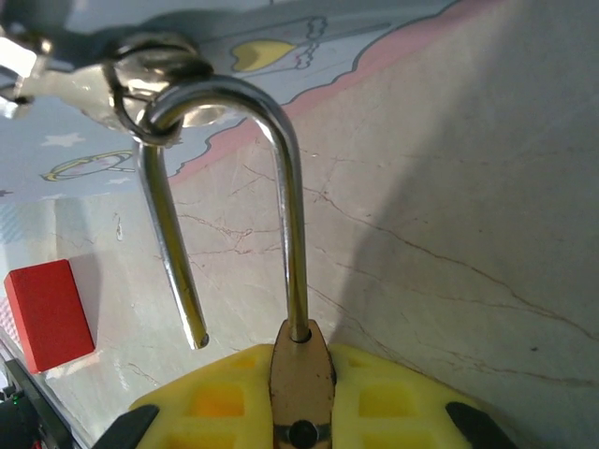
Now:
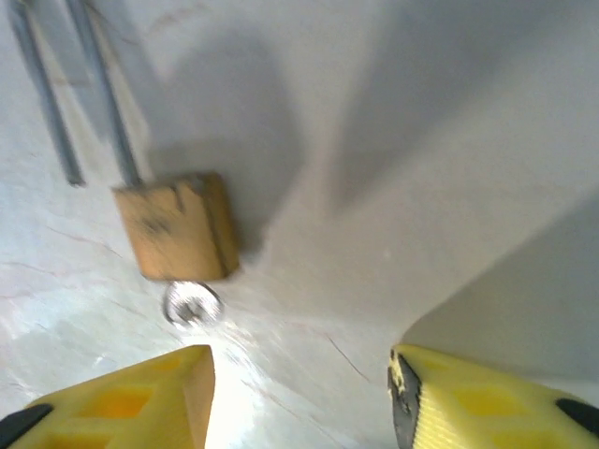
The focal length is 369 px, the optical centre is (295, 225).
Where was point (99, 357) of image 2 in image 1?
hidden
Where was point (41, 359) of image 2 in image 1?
[172, 343]
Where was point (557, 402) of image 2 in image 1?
on the gripper
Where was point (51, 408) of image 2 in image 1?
on the gripper
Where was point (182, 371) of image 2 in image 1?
on the gripper
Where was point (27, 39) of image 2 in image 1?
out of view
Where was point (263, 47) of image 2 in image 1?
out of view
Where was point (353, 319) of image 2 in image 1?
out of view
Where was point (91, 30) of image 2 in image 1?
out of view
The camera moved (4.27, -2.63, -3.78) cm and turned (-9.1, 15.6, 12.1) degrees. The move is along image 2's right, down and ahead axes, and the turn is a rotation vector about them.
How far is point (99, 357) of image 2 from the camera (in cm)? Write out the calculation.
In image 1: hidden, so can't triangulate
Estimated depth ≈ 15.5 cm
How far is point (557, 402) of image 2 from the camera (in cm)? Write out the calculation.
In image 1: it moves with the camera, so can't triangulate
Estimated depth ≈ 6.2 cm
